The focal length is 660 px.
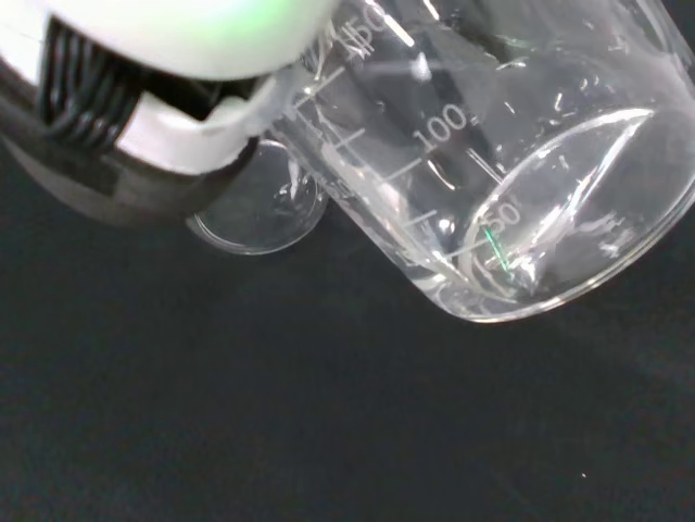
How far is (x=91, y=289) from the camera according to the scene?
26.3 cm

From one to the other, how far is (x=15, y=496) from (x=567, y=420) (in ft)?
0.649

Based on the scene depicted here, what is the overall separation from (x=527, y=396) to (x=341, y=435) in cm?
7.0

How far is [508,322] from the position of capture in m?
0.258

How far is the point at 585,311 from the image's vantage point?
0.850 ft

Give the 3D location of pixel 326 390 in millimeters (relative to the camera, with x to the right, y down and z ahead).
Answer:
(-9, 48, 248)

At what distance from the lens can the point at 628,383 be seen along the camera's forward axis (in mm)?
248

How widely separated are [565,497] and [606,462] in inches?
0.78

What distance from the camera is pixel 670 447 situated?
0.239m

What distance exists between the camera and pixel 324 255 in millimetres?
269

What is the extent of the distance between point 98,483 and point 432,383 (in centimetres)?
12.4

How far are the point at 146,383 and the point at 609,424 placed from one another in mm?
171

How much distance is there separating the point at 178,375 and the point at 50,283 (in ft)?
0.215

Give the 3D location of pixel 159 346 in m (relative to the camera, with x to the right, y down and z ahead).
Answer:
(-0.073, 0.032, 0.255)

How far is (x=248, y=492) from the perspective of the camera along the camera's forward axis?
0.234 meters

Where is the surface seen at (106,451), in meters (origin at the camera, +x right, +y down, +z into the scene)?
(-0.087, 0.068, 0.240)

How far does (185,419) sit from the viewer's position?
24.4 centimetres

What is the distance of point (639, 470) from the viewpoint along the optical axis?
9.31 inches
